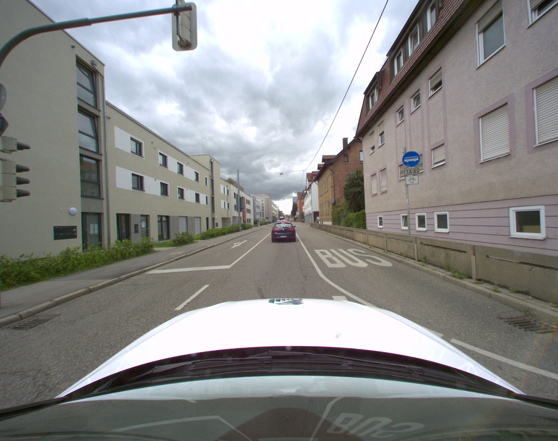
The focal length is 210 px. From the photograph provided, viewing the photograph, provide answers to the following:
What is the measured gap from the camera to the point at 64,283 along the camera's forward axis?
18.7 feet

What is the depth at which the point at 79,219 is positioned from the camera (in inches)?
476

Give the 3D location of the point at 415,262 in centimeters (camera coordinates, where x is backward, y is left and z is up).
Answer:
(-668, -424, -135)

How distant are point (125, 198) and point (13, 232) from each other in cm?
679

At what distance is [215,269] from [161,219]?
16.4 m

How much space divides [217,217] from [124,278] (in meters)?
30.4

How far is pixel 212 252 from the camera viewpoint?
11.7m

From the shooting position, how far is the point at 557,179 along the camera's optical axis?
4628mm

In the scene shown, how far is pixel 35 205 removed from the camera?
394 inches

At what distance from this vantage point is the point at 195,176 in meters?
28.8

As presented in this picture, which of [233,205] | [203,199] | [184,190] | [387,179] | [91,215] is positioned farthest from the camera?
[233,205]

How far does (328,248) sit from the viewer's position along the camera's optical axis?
1078 cm

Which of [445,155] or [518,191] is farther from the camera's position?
[445,155]

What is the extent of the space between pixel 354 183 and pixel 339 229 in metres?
6.47

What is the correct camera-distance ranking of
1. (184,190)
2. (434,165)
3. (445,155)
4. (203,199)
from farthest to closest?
(203,199)
(184,190)
(434,165)
(445,155)

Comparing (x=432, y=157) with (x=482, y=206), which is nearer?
(x=482, y=206)

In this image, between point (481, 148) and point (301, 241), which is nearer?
point (481, 148)

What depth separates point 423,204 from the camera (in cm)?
911

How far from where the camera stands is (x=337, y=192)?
2773cm

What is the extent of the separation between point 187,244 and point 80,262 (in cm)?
738

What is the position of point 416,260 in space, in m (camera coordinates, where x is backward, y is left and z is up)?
(-6.92, -4.42, -1.35)

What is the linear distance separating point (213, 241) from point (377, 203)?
39.9 ft

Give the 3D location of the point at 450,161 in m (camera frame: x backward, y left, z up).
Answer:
(-7.58, -6.07, 2.06)
